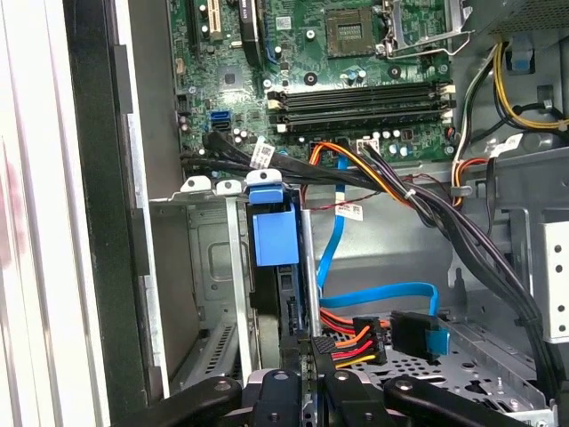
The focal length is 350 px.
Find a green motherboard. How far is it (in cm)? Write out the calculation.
Location: (318, 51)
Edges: (175, 80), (449, 80)
Size in pixels = 449 - 175 = 274 px
Physical size: about 24.3 cm
Distance from the camera = focal length * physical size / size in pixels = 350 * 24.3 / 274 = 31.0 cm
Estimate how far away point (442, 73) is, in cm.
31.4
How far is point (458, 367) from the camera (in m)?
0.241
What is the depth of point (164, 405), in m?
0.096
